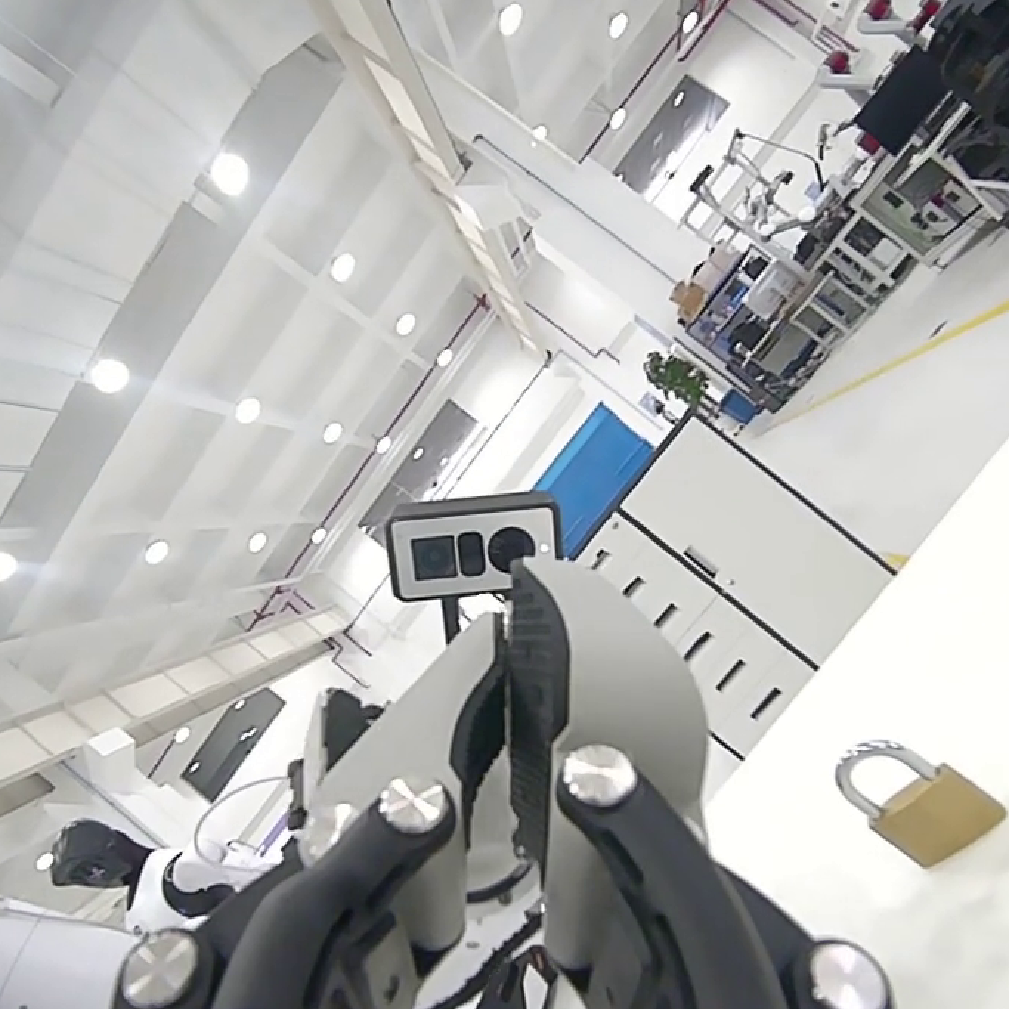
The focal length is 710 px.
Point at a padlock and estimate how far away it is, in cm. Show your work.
Position in the image: (941, 814)
Edges: (887, 838), (938, 765)
Size in the image = √((938 - 887)² + (838 - 765)²) = 89 px
True size ≈ 3.8 cm
Distance = focal length × true size / size in the image = 710 × 3.8 / 89 = 30.3 cm
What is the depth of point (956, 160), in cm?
360.6
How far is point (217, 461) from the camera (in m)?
4.979
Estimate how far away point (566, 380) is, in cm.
603.7
